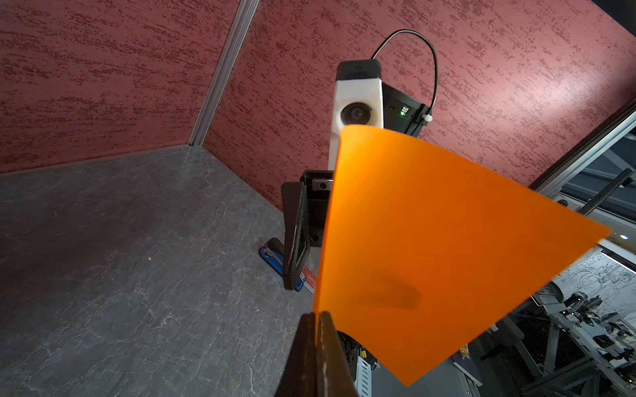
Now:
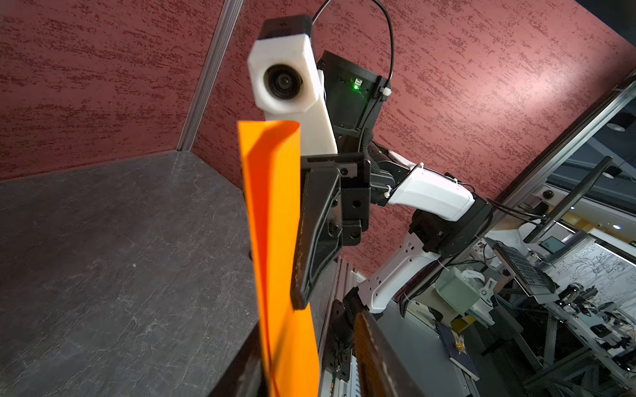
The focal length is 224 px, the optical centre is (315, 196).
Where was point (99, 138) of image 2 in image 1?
[115, 131]
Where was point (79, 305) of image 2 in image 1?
[98, 296]
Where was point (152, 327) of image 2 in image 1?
[167, 320]
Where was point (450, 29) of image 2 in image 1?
[470, 33]
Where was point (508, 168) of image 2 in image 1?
[522, 176]
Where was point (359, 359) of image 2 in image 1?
on the gripper
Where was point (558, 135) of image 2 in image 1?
[575, 144]
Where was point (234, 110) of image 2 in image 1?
[247, 107]
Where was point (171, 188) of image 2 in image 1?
[183, 182]
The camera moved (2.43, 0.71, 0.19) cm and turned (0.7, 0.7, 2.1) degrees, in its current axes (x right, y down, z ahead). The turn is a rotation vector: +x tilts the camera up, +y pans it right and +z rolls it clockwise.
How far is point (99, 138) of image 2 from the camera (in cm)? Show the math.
Same point in image 1: (115, 131)
Lens distortion: small
Without the rotation = (115, 131) rotated by (-0.7, -0.7, -2.1) degrees = (108, 141)
Parallax in x = 108 - 99 = 9 px, too small to triangulate
Estimated depth ≈ 57.3 cm
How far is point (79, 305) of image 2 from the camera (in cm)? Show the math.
Same point in image 1: (98, 296)
Lens distortion: small
Without the rotation = (98, 296) rotated by (-0.7, -0.7, -2.1) degrees = (95, 309)
Parallax in x = 95 - 79 = 16 px
Pixels from centre = 95 - 315 = -220 px
Depth = (focal length * move right - pixels from centre * move ahead) / parallax = (224 * 2.43 - (-220) * 0.19) / 16 = (544.32 - (-41.8)) / 16 = 586.12 / 16 = 36.6 cm
